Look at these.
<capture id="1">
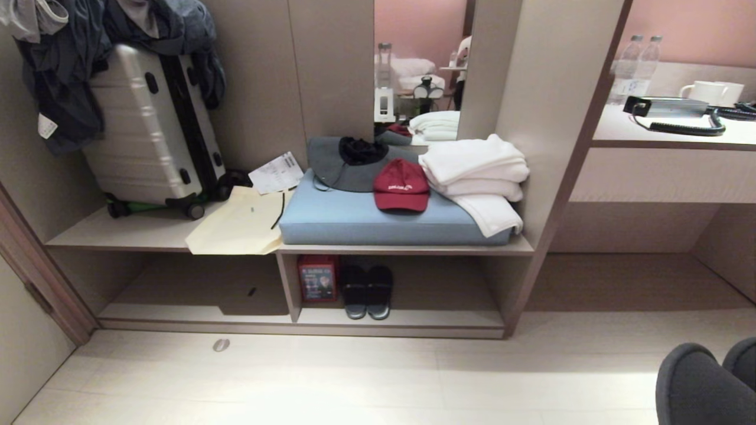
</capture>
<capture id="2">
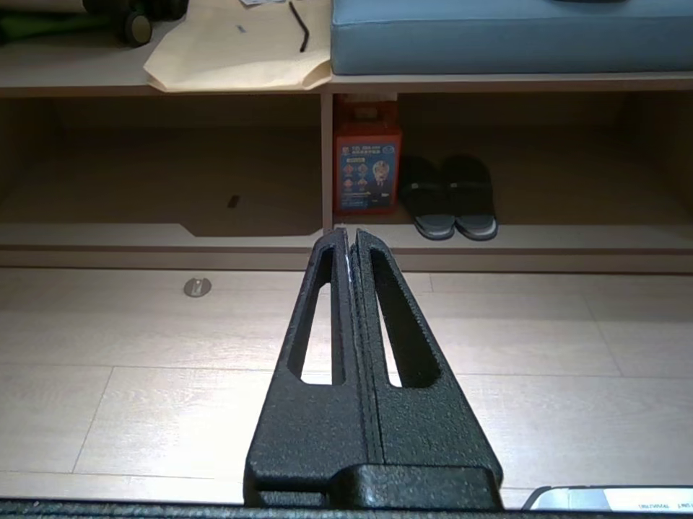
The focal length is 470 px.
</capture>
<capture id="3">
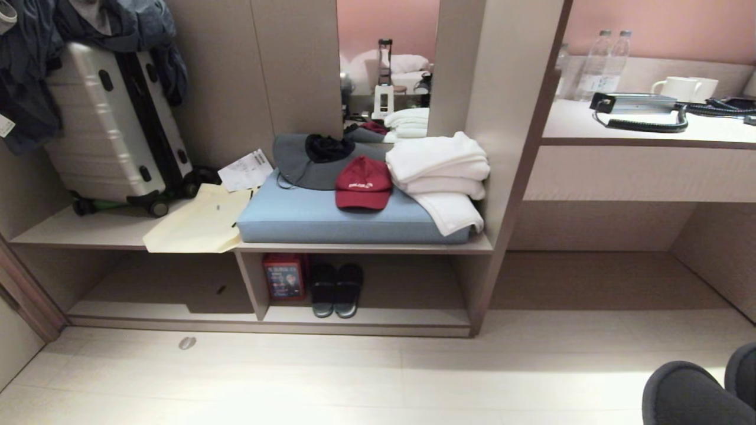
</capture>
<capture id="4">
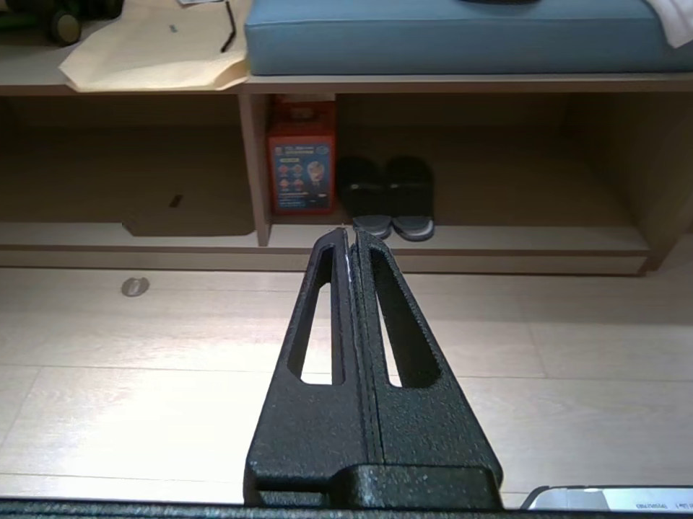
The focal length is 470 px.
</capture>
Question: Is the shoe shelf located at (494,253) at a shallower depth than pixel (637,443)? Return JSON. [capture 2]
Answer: {"estimate": false}

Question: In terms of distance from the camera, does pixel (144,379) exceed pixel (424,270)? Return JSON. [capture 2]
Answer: {"estimate": false}

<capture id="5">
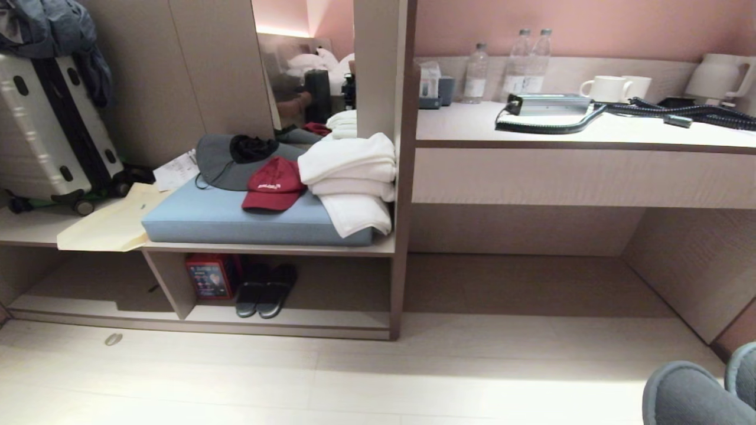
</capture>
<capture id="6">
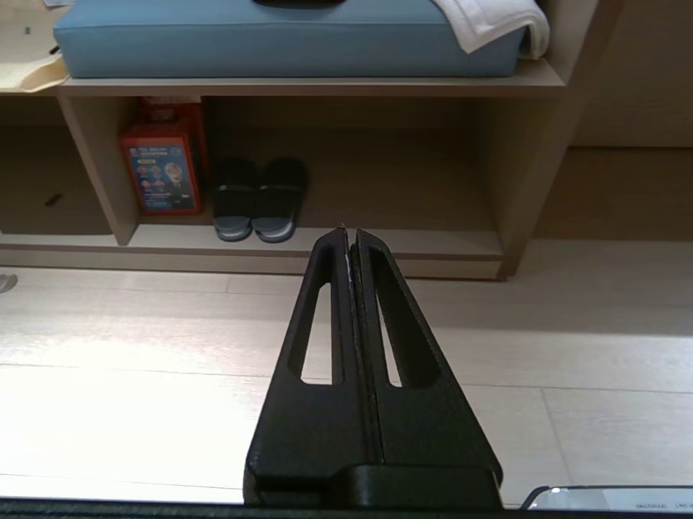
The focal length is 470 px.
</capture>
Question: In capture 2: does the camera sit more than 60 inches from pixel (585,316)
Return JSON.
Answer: {"estimate": false}

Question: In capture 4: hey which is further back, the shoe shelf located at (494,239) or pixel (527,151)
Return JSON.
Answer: {"estimate": "pixel (527,151)"}

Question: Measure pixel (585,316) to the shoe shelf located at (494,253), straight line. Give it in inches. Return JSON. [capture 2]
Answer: {"estimate_in": 8.3}

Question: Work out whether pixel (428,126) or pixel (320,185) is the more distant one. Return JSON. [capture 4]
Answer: {"estimate": "pixel (428,126)"}

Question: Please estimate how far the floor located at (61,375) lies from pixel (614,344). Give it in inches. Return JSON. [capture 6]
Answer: {"estimate_in": 40.7}

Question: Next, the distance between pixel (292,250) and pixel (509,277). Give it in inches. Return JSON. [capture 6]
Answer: {"estimate_in": 18.0}

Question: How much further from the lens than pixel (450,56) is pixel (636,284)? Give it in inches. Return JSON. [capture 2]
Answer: {"estimate_in": 11.0}

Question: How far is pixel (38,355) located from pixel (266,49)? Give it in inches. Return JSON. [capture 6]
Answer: {"estimate_in": 27.5}

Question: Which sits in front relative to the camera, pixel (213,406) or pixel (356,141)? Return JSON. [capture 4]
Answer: {"estimate": "pixel (213,406)"}

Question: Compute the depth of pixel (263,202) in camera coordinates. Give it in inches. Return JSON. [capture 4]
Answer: {"estimate_in": 36.1}

